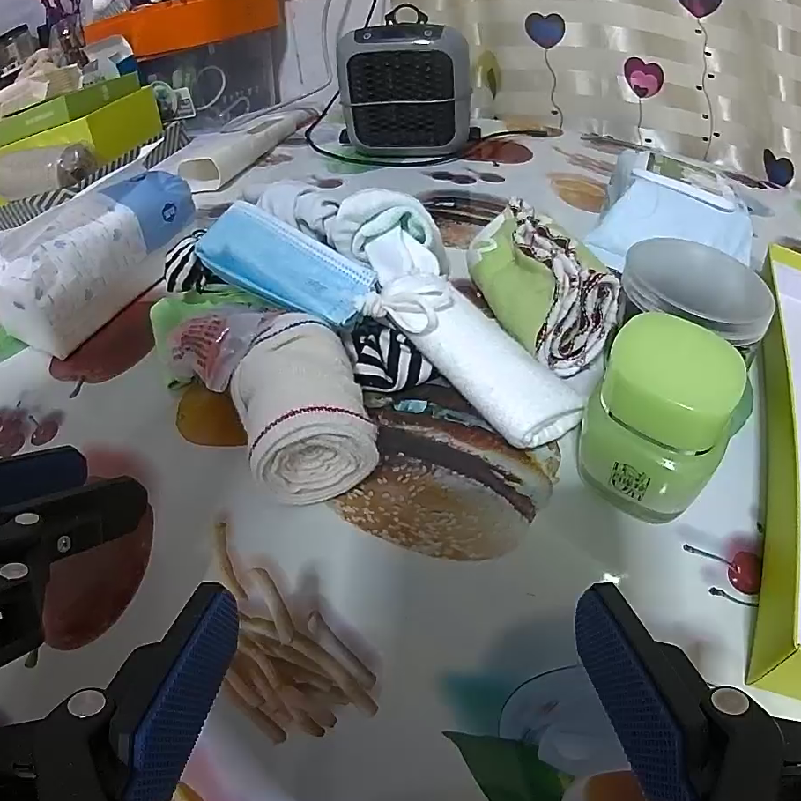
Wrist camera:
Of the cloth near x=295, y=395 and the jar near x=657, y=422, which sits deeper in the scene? cloth
